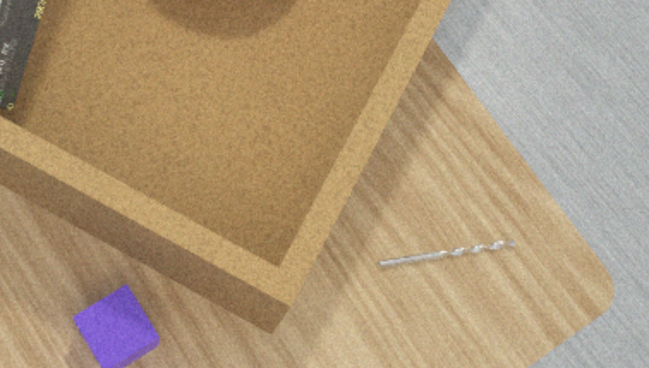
Let me know the depth of the point at x=313, y=86. Give it in inches. Answer in a sentence.
The z-distance from the camera to the point at x=313, y=86 is 21.4 inches.

If you stretched a string from the point at x=42, y=4 straight to the point at x=66, y=2, how long would it be in inches? Answer in a sentence.
The point at x=42, y=4 and the point at x=66, y=2 sit about 3.0 inches from each other.

Please give distance of the block at x=117, y=331 from the point at x=625, y=360. Give it in inches. Answer in a sentence.
Going straight from the block at x=117, y=331 to the point at x=625, y=360 covers 9.0 inches.

Give me the depth of the block at x=117, y=331. Give it in inches. Answer in a sentence.
Relative to the camera, the block at x=117, y=331 sits at a depth of 18.8 inches.

How far is the point at x=265, y=210 from where the picture was taken in inches? Answer in a sentence.
From the viewpoint of this photo, the point at x=265, y=210 is 20.6 inches away.

Which one's further back, the point at x=625, y=360 or the point at x=42, y=4? Answer in a sentence.
Of the point at x=625, y=360 and the point at x=42, y=4, the camera is farther from the point at x=625, y=360.

